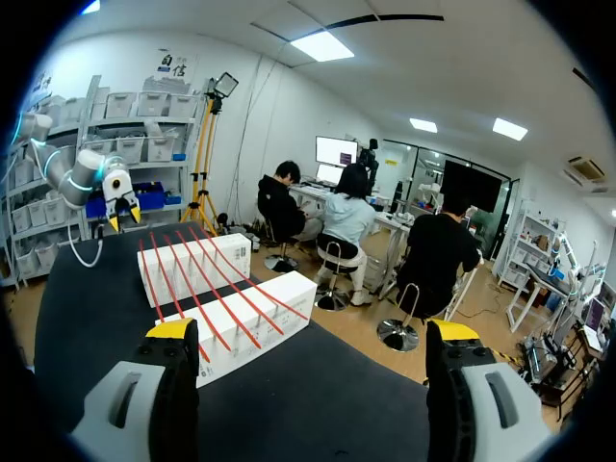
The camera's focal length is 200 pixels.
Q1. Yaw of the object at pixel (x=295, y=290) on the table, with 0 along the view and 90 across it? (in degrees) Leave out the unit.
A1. 40

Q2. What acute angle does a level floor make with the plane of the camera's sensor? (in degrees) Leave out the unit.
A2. 70

